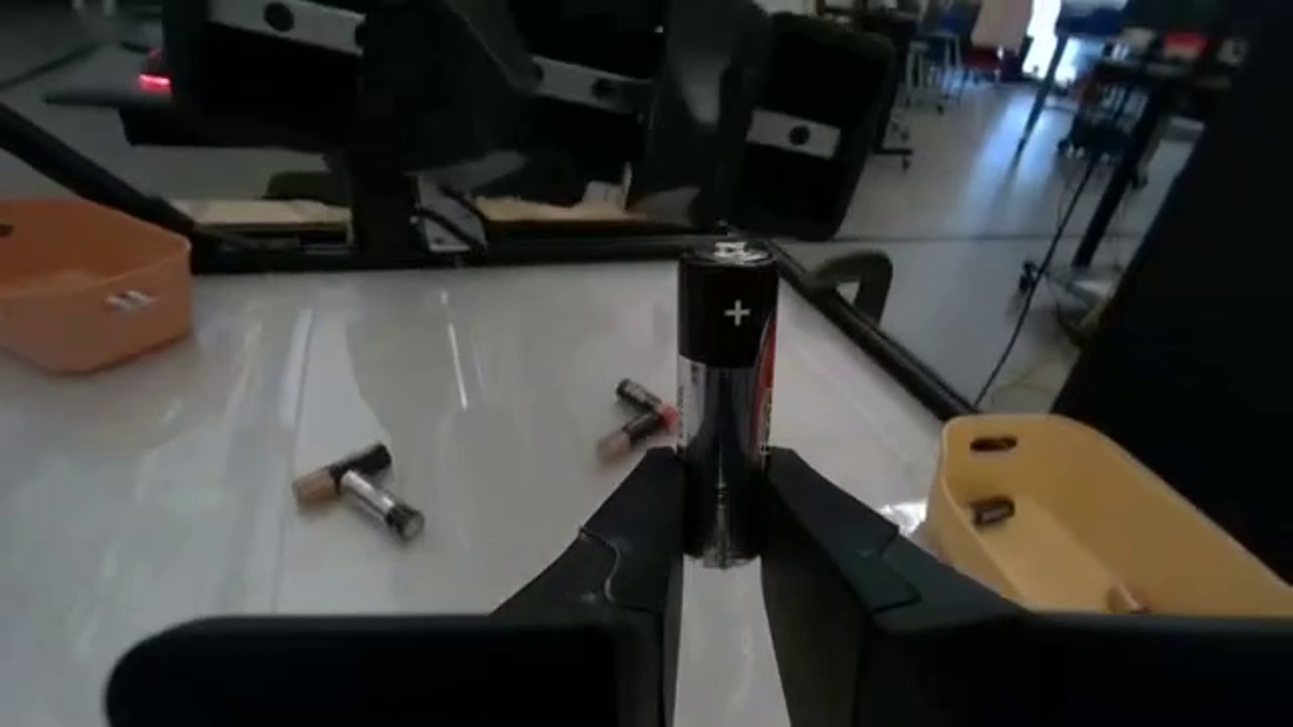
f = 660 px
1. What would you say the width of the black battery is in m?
About 0.013 m, judging by the image.
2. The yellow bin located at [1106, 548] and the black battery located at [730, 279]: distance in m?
They're about 0.370 m apart.
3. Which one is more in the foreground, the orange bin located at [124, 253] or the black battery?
Closer: the black battery
